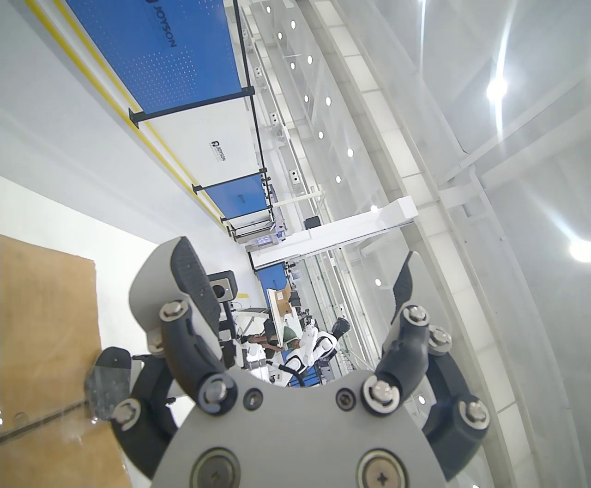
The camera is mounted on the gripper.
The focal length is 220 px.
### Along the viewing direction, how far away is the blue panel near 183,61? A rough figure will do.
5 ft

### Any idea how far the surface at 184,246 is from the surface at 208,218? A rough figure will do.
13 ft

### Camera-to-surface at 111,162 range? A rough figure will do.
5 ft

